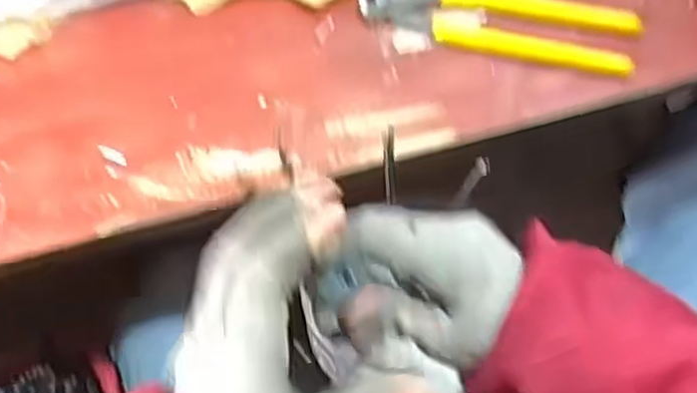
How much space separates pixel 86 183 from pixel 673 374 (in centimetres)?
39.7

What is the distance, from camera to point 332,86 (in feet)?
1.698

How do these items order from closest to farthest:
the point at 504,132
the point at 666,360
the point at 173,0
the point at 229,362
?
the point at 229,362
the point at 666,360
the point at 504,132
the point at 173,0

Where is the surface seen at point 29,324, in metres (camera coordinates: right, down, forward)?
(-0.331, 0.133, 0.777)

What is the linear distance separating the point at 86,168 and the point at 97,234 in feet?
0.167

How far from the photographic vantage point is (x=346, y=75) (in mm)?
520

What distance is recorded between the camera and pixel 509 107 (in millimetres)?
498

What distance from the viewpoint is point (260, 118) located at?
51.8 centimetres

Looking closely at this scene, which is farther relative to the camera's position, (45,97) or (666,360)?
(45,97)

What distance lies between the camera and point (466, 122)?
49.9 centimetres

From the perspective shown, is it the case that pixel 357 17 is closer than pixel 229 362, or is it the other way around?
pixel 229 362

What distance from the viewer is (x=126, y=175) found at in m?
0.517

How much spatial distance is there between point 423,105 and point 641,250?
288mm

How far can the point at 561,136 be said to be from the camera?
1.202 metres

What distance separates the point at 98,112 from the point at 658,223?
0.479 m

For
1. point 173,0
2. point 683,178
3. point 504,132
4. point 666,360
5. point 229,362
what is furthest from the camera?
point 683,178

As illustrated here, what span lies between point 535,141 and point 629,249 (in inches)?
22.92

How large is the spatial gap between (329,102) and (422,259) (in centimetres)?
21.6

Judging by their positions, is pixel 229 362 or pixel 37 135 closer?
pixel 229 362

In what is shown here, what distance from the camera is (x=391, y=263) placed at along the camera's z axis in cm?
32.6

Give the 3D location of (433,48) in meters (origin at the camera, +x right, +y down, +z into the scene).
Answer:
(0.062, -0.108, 0.518)

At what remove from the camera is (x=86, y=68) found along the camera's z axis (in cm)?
54.3

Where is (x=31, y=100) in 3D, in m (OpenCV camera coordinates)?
(-0.229, -0.070, 0.539)
